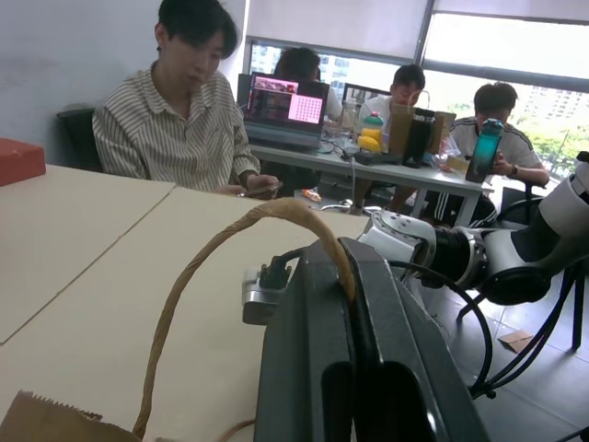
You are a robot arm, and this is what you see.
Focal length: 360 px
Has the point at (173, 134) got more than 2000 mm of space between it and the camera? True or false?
false
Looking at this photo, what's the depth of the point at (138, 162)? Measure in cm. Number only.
97.6
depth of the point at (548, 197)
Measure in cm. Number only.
35.8
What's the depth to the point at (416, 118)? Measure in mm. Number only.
1394
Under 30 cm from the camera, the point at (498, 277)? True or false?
false
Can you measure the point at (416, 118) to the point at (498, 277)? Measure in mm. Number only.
1153
